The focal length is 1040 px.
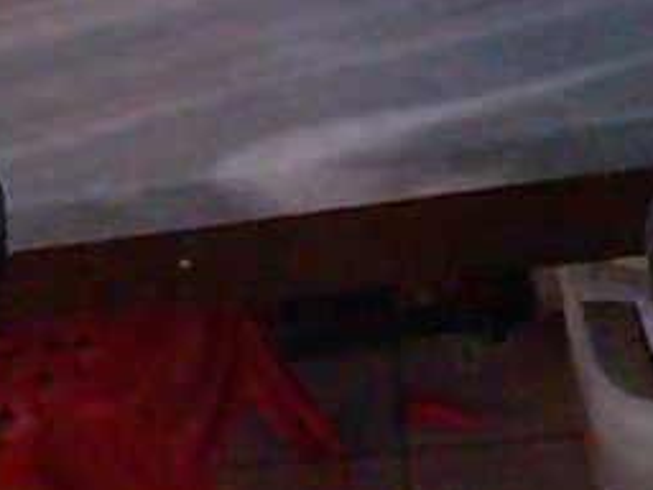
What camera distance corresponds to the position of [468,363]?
968 millimetres

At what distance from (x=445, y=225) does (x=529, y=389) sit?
756 mm

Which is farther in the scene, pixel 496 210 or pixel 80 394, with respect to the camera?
pixel 80 394

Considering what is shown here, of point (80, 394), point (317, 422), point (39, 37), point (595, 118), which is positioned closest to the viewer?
point (595, 118)

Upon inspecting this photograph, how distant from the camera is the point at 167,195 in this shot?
20.7 cm

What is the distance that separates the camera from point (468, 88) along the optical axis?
205mm

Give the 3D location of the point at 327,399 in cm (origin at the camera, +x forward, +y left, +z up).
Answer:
(96.9, 0.0, -14.0)

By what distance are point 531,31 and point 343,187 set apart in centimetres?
5.0

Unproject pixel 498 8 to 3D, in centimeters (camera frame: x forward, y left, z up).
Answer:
(21.8, -3.6, 5.0)

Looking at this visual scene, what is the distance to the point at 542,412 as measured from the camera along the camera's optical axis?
93.3 cm

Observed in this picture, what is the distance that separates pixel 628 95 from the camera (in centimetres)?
19.6

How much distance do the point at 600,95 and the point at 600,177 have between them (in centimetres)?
1.7

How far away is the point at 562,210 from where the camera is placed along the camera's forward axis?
21.3 centimetres

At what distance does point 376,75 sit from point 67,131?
2.64 inches

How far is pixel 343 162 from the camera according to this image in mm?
202

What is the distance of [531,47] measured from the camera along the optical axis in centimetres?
20.9

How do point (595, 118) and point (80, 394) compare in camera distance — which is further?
point (80, 394)

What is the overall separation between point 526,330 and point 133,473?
549 mm

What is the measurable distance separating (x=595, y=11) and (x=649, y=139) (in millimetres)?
32

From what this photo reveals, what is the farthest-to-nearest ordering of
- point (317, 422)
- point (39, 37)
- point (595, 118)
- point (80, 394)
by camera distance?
point (317, 422)
point (80, 394)
point (39, 37)
point (595, 118)

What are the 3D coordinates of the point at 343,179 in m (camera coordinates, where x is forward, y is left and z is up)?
(0.205, -0.003, 0.013)

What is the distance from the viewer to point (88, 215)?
0.211 metres

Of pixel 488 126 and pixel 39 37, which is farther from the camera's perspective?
pixel 39 37
